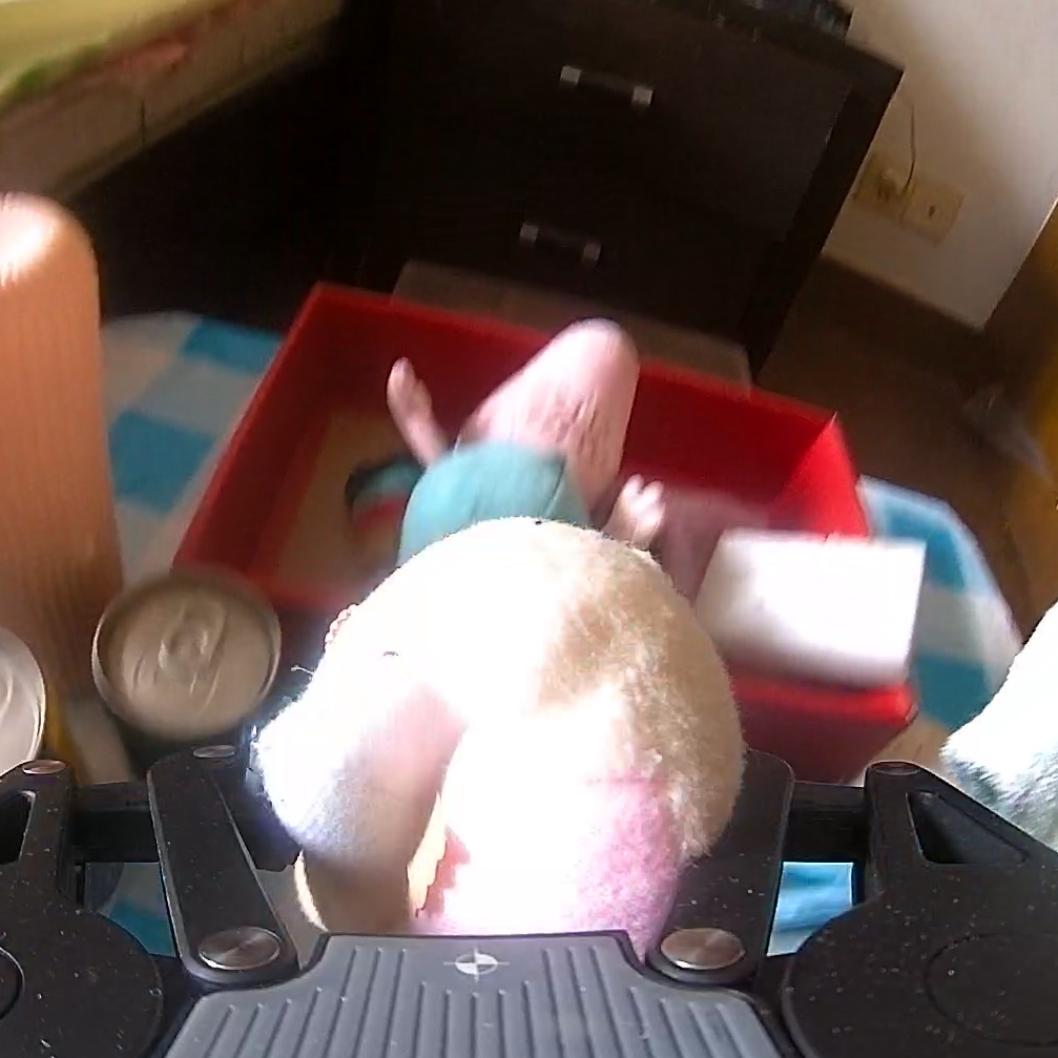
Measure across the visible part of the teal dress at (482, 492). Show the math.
Actual size ≈ 6.2 cm
Opposite edges: (405, 508), (569, 476)
Size in pixels = √((569 - 405)² + (508 - 476)²) = 167 px
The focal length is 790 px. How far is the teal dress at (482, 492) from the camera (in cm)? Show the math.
Depth = focal length · actual size / size in pixels = 790 · 6.2 / 167 = 29.3 cm
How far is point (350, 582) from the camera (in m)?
0.33
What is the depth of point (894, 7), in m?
0.79
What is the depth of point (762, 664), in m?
0.30
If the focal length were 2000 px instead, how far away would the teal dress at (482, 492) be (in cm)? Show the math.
Depth = focal length · actual size / size in pixels = 2000 · 6.2 / 167 = 74.3 cm
